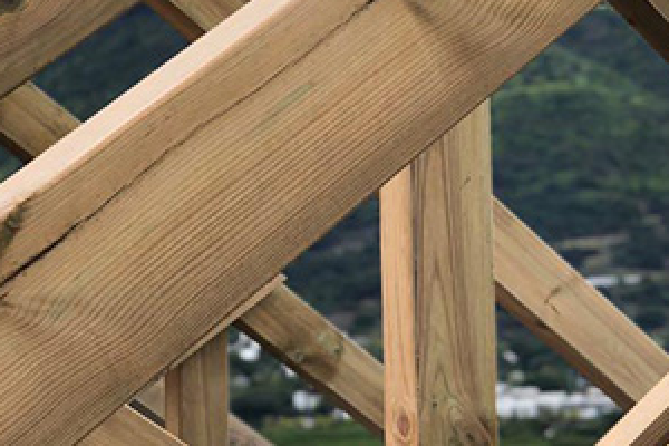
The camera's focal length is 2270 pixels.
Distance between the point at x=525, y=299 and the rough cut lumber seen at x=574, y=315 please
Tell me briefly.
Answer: About 0.10 m, straight-line.
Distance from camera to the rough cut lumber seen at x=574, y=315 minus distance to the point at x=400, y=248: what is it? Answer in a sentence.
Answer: The gap is 0.83 m.
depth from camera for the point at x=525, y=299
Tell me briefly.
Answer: 2.77 m, roughly.
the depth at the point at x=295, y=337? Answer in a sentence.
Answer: That's 3.14 m.
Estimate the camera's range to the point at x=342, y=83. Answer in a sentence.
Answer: I'd say 1.44 m.
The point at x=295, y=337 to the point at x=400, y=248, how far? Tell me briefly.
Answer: About 1.16 m apart.
